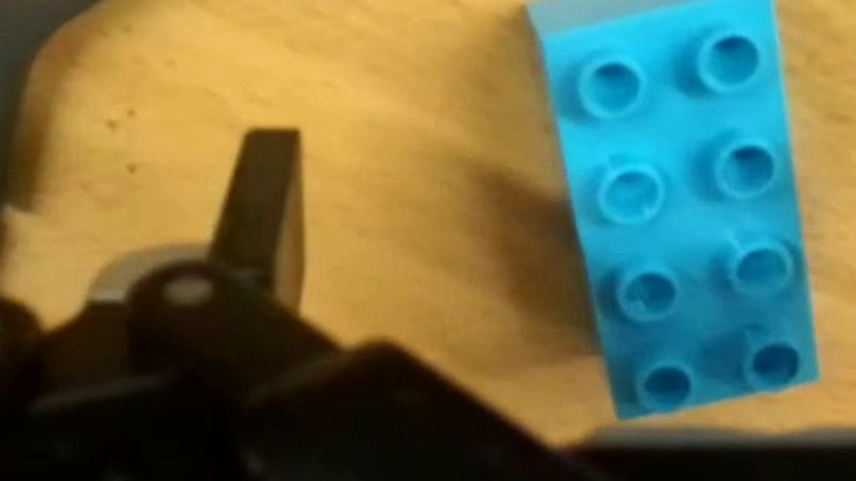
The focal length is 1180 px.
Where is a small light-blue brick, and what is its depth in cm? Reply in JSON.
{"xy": [690, 209], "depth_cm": 18.5}
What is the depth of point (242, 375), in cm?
10.0
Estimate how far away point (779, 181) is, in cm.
18.3
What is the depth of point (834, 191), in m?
0.208
